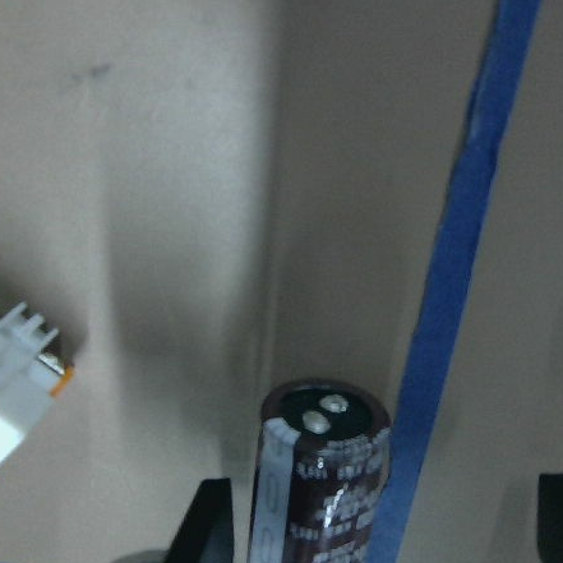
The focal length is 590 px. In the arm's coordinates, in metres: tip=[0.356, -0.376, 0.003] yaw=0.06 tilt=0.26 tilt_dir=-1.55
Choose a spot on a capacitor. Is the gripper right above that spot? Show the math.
Capacitor: at (318, 488)
Where the gripper would land: (379, 483)
Gap right in the image ≈ -0.016 m
Gap up in the image ≈ 0.023 m
Image right, in the arm's axes = (cos(yaw), sin(yaw)) = (cos(0.06), sin(0.06)) = (0.998, 0.060)
Image up, in the arm's axes = (-sin(yaw), cos(yaw)) = (-0.060, 0.998)
Move = gap right × image right + gap up × image up = -0.016 × (0.998, 0.060) + 0.023 × (-0.060, 0.998) = (-0.017, 0.022) m
New position = tip + move = (0.356, -0.376) + (-0.017, 0.022) = (0.339, -0.354) m
Length of the move = √((-0.017)² + 0.022²) = 0.028 m
Lined up (within 0.02 m)? 0.028 ≥ 0.02, so no
